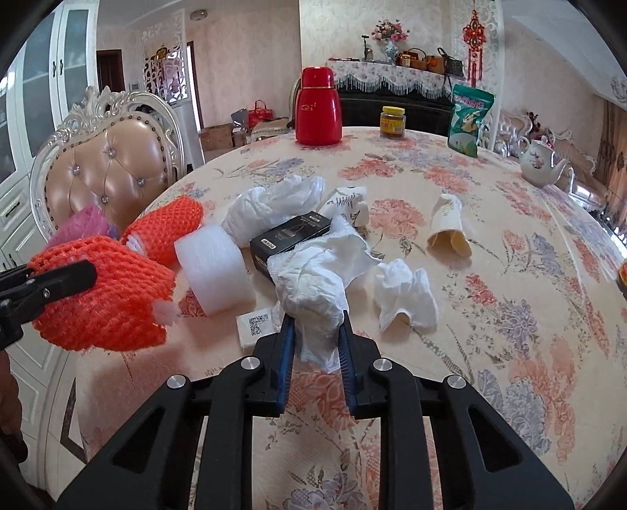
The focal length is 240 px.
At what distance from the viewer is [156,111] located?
0.469 metres

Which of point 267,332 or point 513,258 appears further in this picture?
point 513,258

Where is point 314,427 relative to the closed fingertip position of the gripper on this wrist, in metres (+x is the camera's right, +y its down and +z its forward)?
(-0.002, 0.081, 0.010)

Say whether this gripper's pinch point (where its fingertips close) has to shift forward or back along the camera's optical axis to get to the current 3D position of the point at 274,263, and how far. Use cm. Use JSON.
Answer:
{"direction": "forward", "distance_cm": 5.8}

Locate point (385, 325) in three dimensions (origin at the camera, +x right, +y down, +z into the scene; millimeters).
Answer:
(59, 56, 192)

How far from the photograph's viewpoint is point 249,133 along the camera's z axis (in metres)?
3.438

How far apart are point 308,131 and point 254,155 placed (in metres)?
0.166

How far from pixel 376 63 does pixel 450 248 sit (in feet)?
8.001

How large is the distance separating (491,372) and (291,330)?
18.5 centimetres

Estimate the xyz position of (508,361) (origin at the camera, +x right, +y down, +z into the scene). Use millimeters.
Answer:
(181, 95, 157)

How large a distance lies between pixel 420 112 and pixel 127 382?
269.3cm

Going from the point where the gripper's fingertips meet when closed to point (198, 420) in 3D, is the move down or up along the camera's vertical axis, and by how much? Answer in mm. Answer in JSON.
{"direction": "down", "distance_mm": 18}

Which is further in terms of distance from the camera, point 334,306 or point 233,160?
point 233,160

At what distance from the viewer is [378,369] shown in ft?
0.240

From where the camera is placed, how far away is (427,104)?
1938 millimetres

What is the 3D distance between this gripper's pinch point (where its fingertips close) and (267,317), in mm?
78

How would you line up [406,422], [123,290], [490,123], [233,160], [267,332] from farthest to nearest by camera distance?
1. [490,123]
2. [233,160]
3. [267,332]
4. [123,290]
5. [406,422]

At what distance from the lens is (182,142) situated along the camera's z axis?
0.539 meters

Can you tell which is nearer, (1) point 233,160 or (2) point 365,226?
(2) point 365,226

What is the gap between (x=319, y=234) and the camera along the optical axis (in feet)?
0.818

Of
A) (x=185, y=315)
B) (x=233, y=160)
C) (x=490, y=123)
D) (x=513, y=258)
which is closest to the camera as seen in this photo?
(x=185, y=315)

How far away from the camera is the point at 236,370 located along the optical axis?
7.2 centimetres

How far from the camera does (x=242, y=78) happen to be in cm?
300.9

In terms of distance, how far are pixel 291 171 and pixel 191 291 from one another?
1.110 feet

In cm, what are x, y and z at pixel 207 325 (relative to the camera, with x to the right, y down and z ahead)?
(-10.1, 6.3, 20.6)

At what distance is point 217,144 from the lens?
3524 millimetres

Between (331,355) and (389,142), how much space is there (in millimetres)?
734
